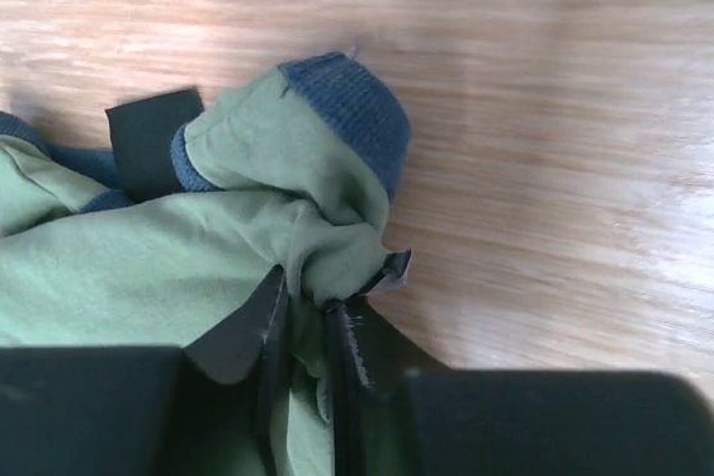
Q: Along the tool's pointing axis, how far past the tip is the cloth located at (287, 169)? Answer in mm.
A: ~5 millimetres.
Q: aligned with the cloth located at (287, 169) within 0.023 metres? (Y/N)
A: N.
